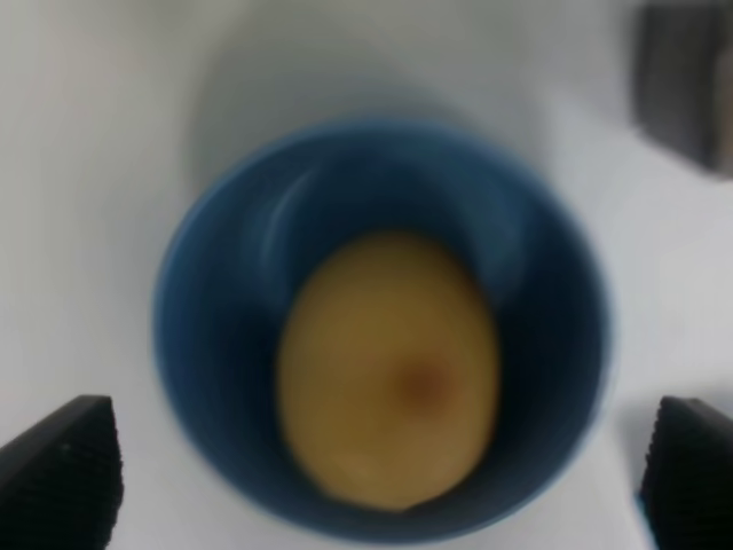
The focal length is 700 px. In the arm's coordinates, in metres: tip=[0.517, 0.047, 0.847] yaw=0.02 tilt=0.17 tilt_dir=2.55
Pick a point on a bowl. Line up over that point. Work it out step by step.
Bowl: pixel (196, 288)
Spot straight below the gripper: (401, 345)
Gap right in the image ≈ -0.059 m
Gap up in the image ≈ 0.003 m
Image right, in the arm's axes = (cos(yaw), sin(yaw)) = (cos(0.02), sin(0.02)) = (1.000, 0.020)
Image up, in the arm's axes = (-sin(yaw), cos(yaw)) = (-0.020, 1.000)
Move = gap right × image right + gap up × image up = -0.059 × (1.000, 0.020) + 0.003 × (-0.020, 1.000) = (-0.059, 0.002) m
Target = tip + move = (0.517, 0.047) + (-0.059, 0.002) = (0.458, 0.049) m
Length of the move = √((-0.059)² + 0.002²) = 0.059 m
Lined up before the move (within 0.02 m)? 0.059 ≥ 0.02, so no
